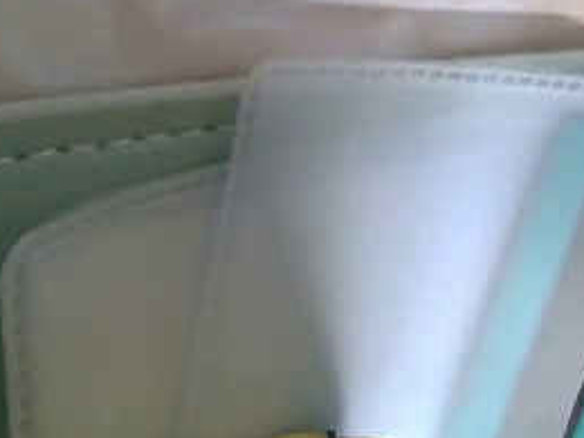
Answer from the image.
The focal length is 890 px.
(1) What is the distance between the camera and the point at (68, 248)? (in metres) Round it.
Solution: I'd estimate 0.07m.
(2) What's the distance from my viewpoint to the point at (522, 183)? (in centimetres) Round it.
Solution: Approximately 9cm.
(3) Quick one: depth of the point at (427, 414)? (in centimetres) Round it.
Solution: Close to 10cm.
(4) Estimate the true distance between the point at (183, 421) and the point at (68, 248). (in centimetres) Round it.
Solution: Approximately 2cm.
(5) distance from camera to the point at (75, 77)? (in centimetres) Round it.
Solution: Close to 7cm.
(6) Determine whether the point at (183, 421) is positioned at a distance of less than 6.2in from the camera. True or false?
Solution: true
